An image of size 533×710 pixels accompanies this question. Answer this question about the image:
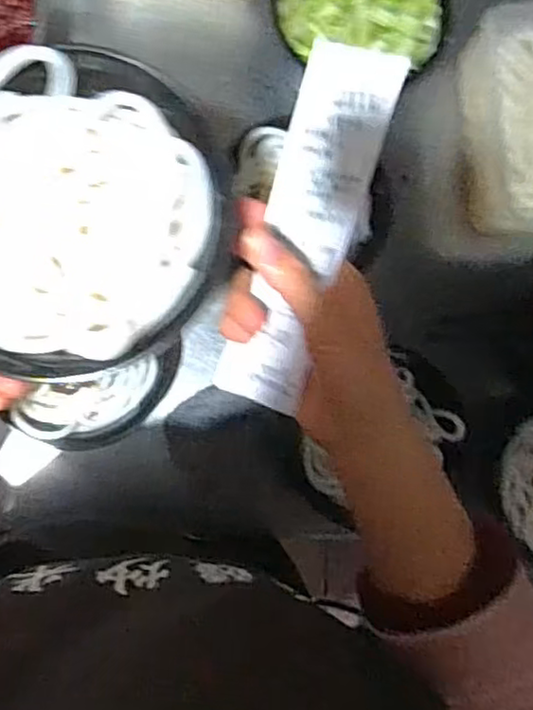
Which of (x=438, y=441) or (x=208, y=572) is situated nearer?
(x=208, y=572)

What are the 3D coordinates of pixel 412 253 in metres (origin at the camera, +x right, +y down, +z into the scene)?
(0.151, -0.111, 0.701)

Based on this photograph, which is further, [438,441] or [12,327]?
[438,441]

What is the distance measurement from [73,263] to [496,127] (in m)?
0.508

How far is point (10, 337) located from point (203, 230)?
11.4 centimetres

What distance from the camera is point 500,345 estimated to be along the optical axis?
661 millimetres

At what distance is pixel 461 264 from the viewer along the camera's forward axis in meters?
0.678

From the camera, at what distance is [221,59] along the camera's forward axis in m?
0.688

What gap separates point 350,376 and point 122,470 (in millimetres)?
341

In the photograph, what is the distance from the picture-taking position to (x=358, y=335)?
0.368m

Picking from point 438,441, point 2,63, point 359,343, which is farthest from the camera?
point 438,441

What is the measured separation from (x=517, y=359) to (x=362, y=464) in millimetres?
344

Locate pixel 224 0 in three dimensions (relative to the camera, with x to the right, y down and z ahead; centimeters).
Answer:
(-4.6, -37.5, 65.6)

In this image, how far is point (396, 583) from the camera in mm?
372

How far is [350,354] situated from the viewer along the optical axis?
14.56 inches

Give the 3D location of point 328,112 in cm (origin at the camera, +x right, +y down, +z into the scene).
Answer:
(3.4, -14.0, 36.7)

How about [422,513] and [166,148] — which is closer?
[166,148]

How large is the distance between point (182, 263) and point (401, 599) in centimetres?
21.8

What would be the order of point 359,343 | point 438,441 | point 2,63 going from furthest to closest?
point 438,441
point 359,343
point 2,63

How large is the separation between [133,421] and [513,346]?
374 mm

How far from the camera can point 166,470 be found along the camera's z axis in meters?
0.636

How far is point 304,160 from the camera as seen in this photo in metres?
0.374

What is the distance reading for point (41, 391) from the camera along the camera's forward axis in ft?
1.872
